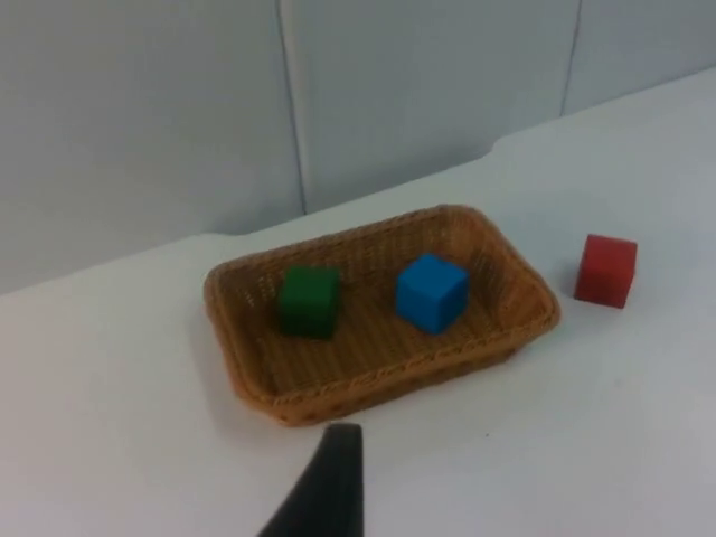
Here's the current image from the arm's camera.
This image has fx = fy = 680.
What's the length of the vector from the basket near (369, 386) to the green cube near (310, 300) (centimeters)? 11.4
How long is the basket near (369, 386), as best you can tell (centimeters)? 29.2
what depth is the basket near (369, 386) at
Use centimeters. 54.3
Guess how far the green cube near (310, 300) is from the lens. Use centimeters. 61.9
